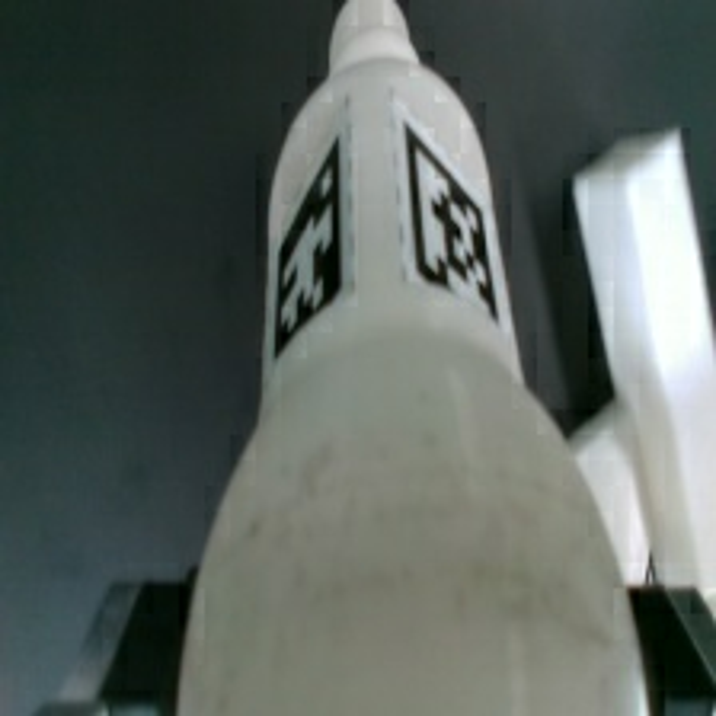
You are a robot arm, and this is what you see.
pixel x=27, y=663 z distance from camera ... 174 mm
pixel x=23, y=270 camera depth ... 163 mm
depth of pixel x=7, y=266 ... 162 mm
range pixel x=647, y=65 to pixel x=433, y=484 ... 176 mm
